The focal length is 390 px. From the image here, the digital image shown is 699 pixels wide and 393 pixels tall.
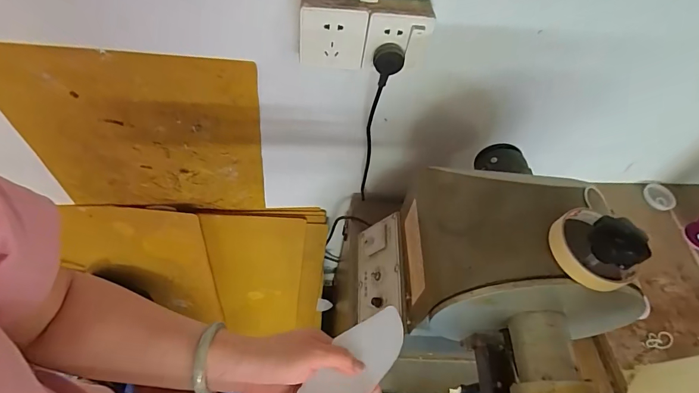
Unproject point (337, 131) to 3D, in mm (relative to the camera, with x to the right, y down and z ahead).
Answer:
(-21, -119, 708)

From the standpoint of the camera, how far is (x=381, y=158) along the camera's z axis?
0.783 meters

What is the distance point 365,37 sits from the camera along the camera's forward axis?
50.4 cm

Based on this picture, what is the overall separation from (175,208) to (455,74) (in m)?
0.634

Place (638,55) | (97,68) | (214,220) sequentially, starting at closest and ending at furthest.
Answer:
(97,68), (638,55), (214,220)

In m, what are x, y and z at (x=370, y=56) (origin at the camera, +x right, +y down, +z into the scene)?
(0.029, -0.190, 0.529)

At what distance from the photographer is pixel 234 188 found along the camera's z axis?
0.828 meters

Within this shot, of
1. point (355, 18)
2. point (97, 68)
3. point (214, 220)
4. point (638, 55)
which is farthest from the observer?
point (214, 220)

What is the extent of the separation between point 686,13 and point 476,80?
0.289 m

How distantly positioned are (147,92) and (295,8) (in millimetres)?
290

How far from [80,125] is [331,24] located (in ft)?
1.508

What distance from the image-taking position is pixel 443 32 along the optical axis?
512mm

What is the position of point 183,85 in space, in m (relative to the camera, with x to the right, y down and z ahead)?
(-0.253, -0.169, 0.590)

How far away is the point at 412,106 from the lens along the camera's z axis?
2.163 ft

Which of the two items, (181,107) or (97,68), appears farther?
(181,107)

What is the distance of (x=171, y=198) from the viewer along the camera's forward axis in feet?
2.740

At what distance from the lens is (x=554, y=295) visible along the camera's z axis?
0.400m

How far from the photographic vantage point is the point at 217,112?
64.0 centimetres

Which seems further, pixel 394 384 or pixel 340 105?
pixel 394 384

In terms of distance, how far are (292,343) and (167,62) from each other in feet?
1.427

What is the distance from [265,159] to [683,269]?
2.940 feet

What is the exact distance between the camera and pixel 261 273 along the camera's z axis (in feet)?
3.306
